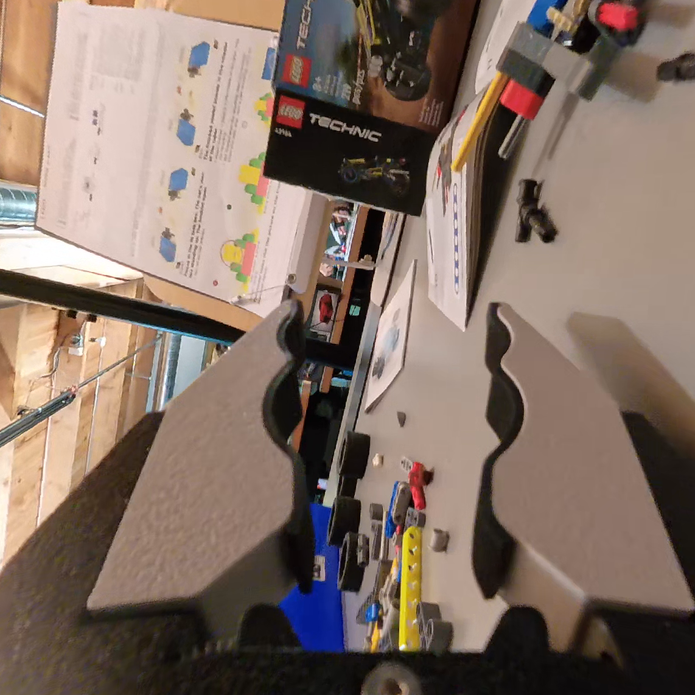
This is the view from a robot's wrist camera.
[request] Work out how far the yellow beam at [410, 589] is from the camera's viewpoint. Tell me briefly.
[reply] Close to 22.7cm.
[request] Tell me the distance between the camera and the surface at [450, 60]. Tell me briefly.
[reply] Roughly 39.0cm.
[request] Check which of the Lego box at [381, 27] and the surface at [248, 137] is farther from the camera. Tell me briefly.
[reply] The surface at [248, 137], I'd say.
